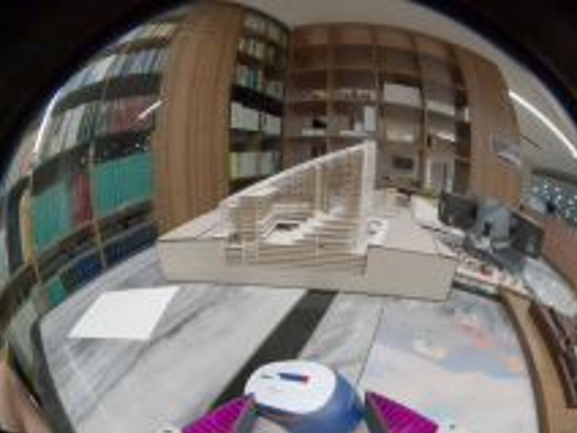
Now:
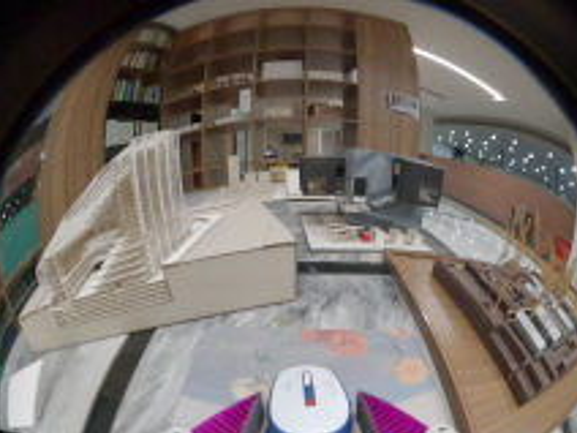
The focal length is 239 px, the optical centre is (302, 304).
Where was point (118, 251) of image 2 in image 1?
[328, 219]
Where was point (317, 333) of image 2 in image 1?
[462, 326]
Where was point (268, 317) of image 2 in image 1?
[428, 307]
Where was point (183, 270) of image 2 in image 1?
[382, 253]
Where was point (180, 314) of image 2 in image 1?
[363, 287]
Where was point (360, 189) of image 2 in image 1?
[486, 231]
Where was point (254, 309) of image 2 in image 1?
[417, 299]
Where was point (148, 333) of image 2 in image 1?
[329, 294]
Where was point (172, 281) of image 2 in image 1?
[370, 258]
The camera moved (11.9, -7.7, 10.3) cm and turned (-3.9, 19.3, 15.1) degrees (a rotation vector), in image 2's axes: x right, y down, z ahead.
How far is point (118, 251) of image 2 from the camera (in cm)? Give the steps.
In image 1: (328, 219)
Lens distortion: too large to triangulate
Depth by eye ≈ 21.9 cm
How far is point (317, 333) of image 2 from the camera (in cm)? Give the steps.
In image 1: (462, 326)
Lens distortion: too large to triangulate
Depth by eye ≈ 28.5 cm
